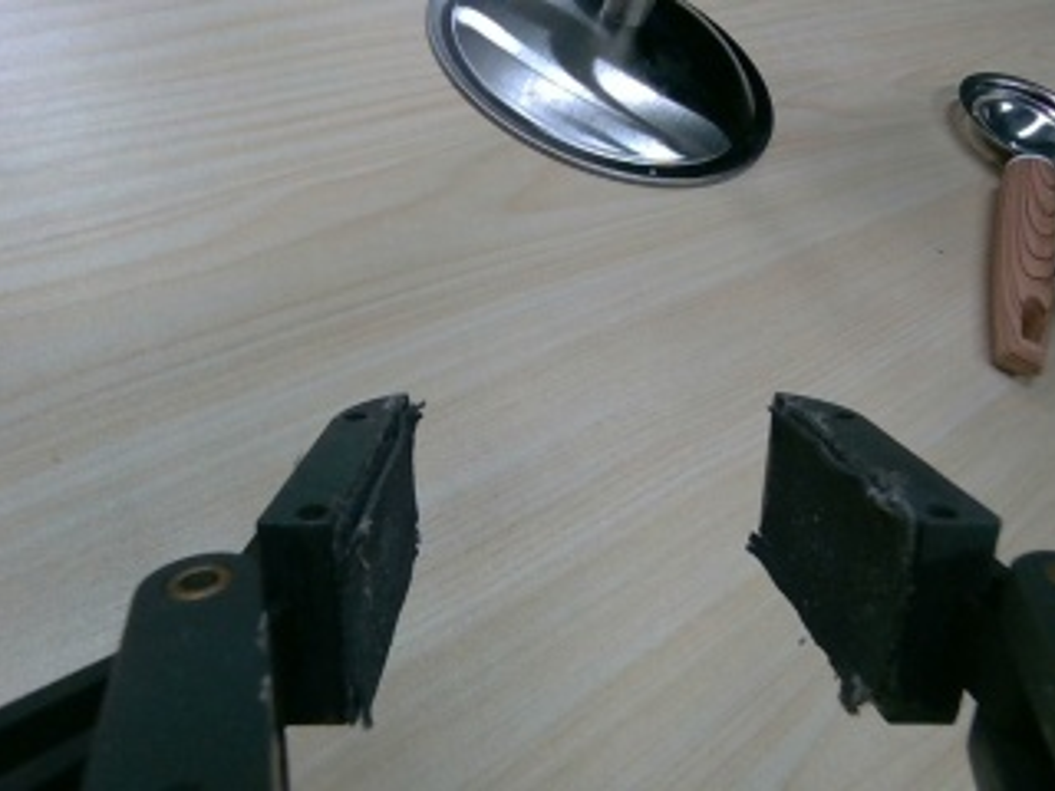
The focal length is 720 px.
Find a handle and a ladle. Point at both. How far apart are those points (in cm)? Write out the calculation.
Handle: at (1026, 205), depth ≈ 30.7 cm
Ladle: at (1030, 123), depth ≈ 35.2 cm
Offset in the image plane ≈ 6.3 cm
Depth offset = 35.2 - 30.7 = 4.5 cm
Total distance = sqrt(offset in the image plane^2 + depth offset^2) = sqrt(6.3^2 + 4.5^2) = 7.7 cm
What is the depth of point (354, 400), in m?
0.180
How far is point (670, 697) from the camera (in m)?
0.163
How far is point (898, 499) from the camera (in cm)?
7.3
